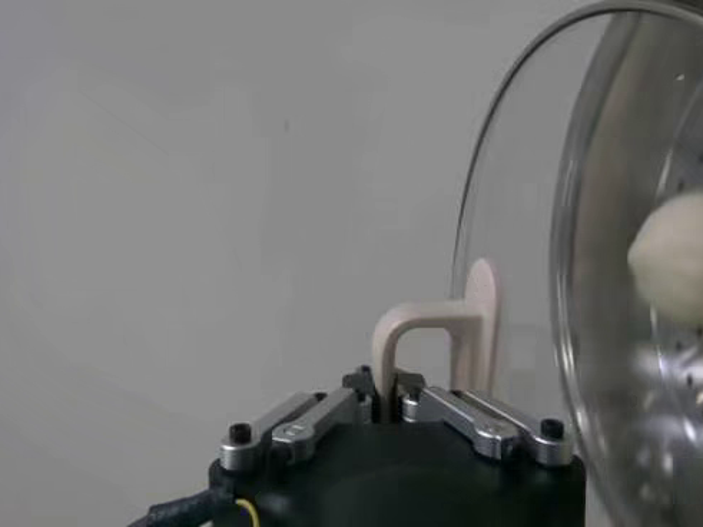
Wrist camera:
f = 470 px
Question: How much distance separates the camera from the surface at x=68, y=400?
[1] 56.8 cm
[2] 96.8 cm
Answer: 1

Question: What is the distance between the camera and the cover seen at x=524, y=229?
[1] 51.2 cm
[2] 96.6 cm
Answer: 1

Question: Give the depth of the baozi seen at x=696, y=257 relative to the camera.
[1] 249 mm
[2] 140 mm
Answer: 1

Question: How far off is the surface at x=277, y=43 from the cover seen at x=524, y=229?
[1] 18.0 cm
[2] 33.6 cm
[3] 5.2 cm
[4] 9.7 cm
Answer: 2

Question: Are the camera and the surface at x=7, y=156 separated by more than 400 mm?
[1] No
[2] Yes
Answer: 2

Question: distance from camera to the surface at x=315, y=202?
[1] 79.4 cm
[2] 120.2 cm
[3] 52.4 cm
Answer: 3

